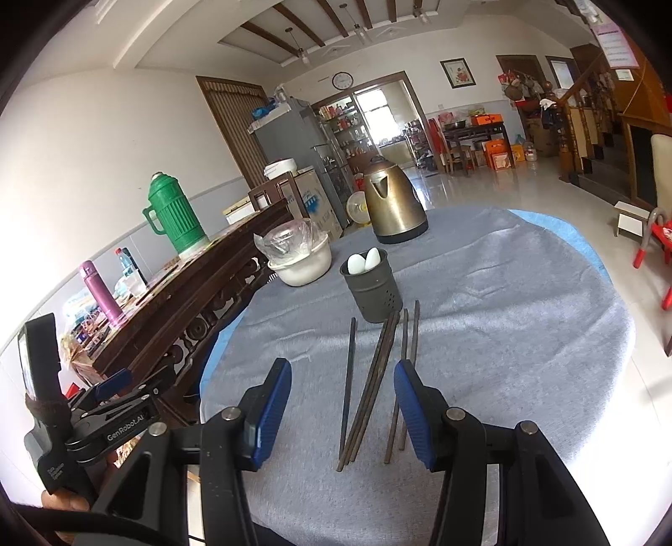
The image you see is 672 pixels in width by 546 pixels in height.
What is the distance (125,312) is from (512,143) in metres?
5.236

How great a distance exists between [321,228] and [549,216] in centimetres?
208.9

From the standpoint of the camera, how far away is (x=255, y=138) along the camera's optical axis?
2.640 m

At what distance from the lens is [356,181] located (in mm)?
3928

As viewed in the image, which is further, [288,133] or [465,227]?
[288,133]

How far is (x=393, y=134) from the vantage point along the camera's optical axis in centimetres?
402.1

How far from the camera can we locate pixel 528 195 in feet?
6.355

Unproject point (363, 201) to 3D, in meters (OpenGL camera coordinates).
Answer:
(0.243, 1.006, -2.616)

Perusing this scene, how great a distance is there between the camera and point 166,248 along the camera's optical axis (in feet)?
4.783

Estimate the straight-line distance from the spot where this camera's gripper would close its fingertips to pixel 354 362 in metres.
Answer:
0.250

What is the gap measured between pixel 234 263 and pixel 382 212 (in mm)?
462

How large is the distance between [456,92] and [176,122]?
164.57 inches

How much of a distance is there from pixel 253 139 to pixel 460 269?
10.324 ft

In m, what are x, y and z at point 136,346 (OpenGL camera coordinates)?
(-0.432, -0.106, -0.414)

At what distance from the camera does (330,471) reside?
0.238 metres

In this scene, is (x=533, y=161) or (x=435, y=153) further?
(x=435, y=153)

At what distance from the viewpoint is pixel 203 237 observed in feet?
2.596

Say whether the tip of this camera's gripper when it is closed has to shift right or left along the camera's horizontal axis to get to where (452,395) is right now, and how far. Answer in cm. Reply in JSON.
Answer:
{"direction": "right", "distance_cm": 12.6}

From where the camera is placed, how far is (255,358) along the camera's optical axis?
1.581 ft

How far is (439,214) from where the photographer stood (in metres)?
0.722

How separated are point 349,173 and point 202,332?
12.344 feet

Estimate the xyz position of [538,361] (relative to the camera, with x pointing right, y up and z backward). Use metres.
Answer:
(0.233, -0.077, -0.232)

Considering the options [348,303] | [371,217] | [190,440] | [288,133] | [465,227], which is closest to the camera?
[190,440]

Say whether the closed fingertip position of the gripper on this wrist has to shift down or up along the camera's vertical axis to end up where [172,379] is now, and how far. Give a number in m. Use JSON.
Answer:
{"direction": "down", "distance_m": 0.038}

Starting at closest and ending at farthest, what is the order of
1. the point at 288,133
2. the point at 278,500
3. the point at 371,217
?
the point at 278,500 → the point at 371,217 → the point at 288,133

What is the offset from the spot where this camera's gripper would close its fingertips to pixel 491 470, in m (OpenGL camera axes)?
(0.141, -0.127, -0.041)

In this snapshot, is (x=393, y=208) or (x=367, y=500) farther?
(x=393, y=208)
